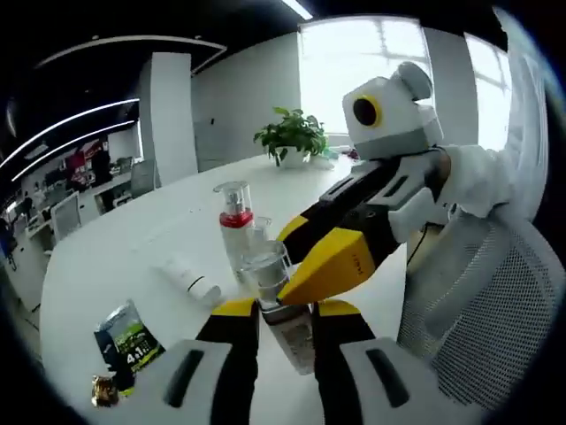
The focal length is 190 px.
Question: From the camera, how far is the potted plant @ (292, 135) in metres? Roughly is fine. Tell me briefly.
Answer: It's 0.9m away.

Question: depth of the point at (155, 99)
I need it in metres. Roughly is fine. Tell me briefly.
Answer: The camera is 1.8m from the point at (155, 99).

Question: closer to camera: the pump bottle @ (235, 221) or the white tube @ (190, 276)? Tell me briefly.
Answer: Closer: the pump bottle

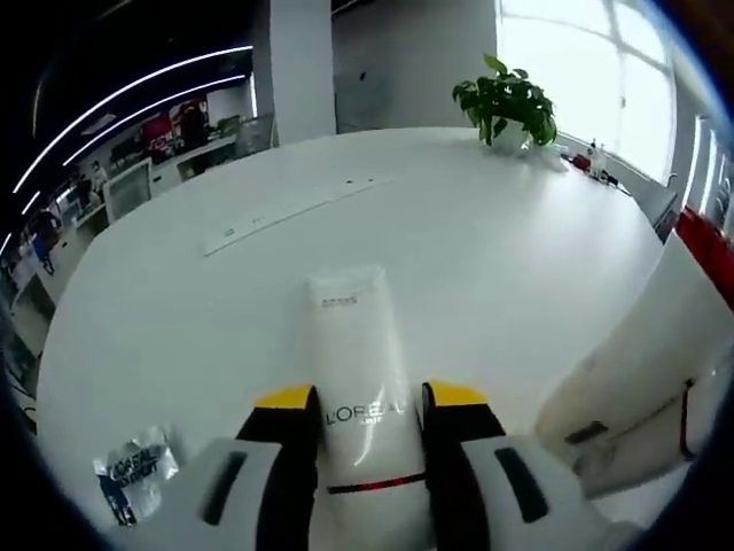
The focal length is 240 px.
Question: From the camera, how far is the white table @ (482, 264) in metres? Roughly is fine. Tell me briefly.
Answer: It's 0.2m away.

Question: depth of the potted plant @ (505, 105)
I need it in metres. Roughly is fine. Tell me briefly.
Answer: The camera is 0.5m from the potted plant @ (505, 105).

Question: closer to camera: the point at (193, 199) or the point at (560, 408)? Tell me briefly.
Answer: Closer: the point at (560, 408)

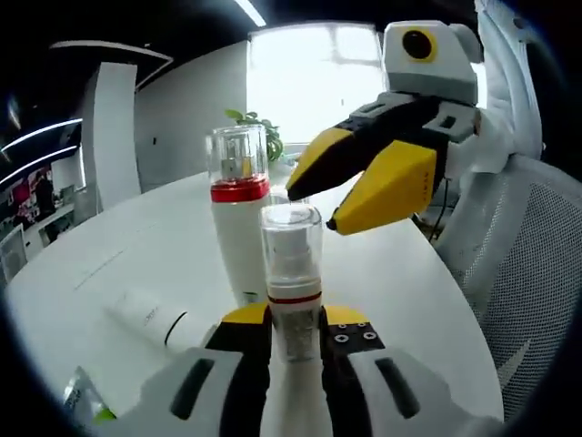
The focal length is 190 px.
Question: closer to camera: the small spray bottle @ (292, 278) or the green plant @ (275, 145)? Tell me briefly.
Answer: Closer: the small spray bottle

